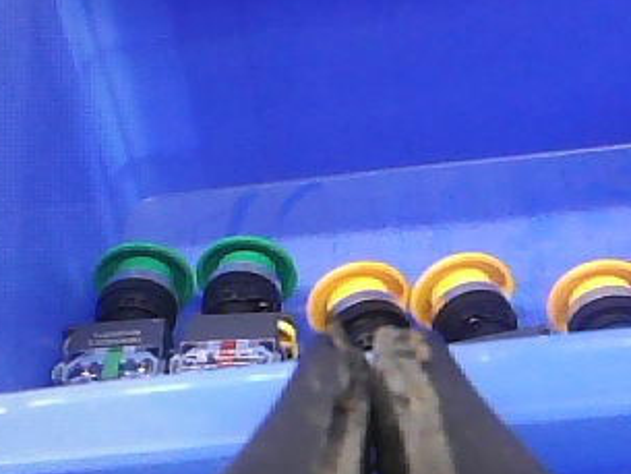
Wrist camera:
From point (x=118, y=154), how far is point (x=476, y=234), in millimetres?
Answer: 163 millimetres
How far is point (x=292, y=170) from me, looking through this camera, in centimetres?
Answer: 47.3 centimetres
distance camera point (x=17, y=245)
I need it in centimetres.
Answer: 34.4 centimetres
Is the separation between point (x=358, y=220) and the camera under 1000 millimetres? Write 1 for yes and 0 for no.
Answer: 1
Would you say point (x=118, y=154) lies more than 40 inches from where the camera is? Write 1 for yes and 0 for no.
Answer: 0
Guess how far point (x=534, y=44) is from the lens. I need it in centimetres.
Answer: 43.3 centimetres
